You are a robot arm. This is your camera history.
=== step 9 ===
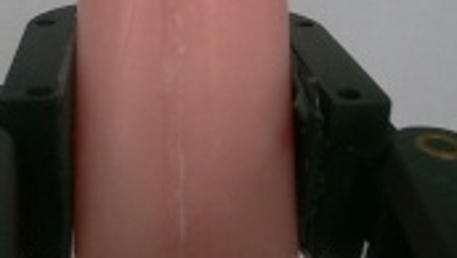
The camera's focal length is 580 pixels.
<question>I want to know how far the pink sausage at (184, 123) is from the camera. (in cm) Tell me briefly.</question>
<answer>Approximately 6.9 cm.</answer>
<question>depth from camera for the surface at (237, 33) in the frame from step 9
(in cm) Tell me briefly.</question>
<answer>Looks like 7.1 cm.</answer>
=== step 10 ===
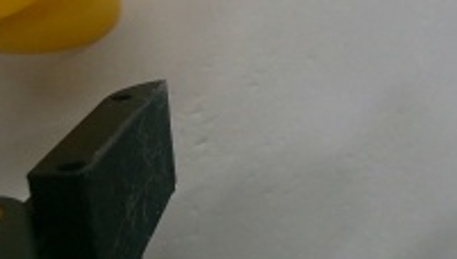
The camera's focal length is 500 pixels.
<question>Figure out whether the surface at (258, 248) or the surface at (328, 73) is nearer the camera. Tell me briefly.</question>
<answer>The surface at (258, 248).</answer>
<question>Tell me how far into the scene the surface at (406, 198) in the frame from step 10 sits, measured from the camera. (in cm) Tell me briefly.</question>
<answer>12.7 cm or so.</answer>
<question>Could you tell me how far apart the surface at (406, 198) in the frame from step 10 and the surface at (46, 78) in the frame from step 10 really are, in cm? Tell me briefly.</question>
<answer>Just about 10.3 cm.</answer>
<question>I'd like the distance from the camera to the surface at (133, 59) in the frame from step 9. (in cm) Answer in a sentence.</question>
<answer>The depth is 6.9 cm.</answer>
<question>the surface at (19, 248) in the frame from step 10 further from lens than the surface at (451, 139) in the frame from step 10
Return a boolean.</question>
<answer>False</answer>
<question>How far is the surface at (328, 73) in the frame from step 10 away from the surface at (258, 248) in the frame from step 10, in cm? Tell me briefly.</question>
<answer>5.5 cm or so.</answer>
